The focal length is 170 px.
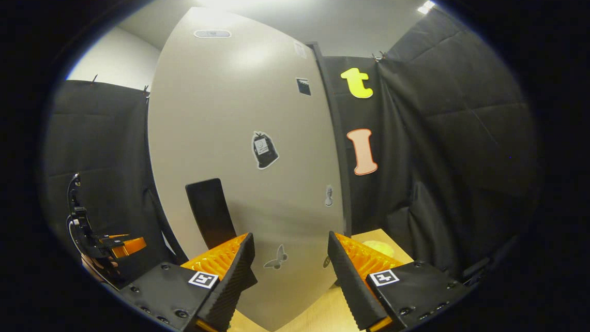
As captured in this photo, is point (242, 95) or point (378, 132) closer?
point (242, 95)

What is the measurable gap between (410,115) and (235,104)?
0.955 m

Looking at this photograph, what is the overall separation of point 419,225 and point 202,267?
1.129 metres

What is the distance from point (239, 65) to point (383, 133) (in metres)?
0.969

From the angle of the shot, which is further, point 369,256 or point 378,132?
point 378,132

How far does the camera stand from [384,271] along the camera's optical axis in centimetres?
6.4

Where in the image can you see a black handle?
[210,211]

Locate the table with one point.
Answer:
(314, 317)

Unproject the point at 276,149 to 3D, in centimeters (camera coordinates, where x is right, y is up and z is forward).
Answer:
(-2.4, 2.5, 21.9)

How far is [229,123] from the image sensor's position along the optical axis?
163 millimetres

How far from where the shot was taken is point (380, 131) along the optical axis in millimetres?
911

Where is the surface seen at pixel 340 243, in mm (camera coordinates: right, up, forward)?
(36, -69, 114)

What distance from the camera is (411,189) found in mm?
844

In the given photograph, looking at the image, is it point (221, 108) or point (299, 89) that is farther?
point (299, 89)

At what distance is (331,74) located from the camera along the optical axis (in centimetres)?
83.9

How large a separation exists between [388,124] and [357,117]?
22.6cm

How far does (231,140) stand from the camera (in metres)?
0.164

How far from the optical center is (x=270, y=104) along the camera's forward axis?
213 millimetres

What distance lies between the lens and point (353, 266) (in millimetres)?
80
